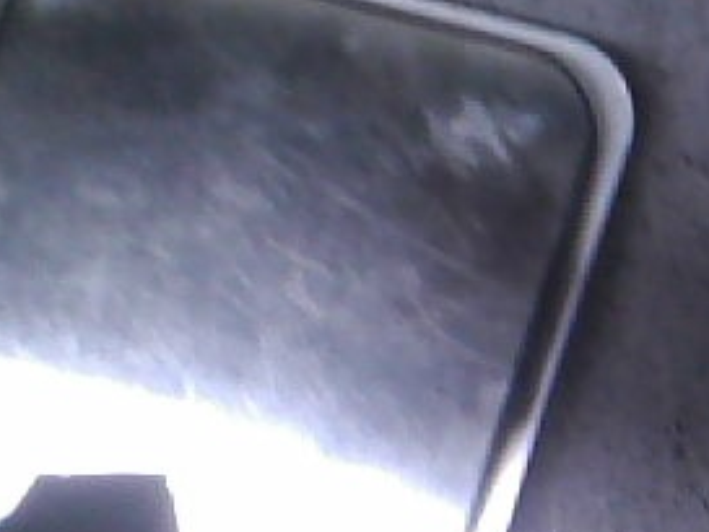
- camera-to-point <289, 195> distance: 27.8 cm
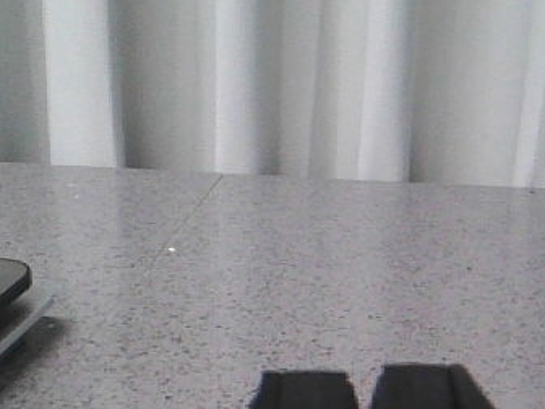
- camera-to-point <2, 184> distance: 67.8 cm
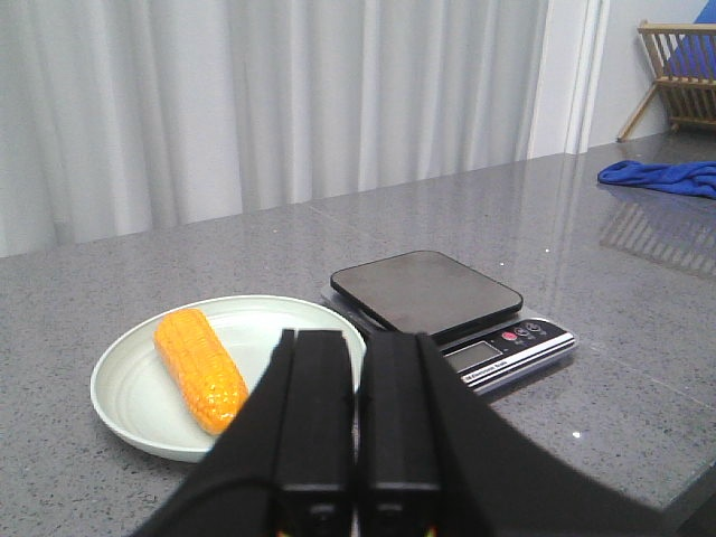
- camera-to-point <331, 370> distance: 9.8 cm
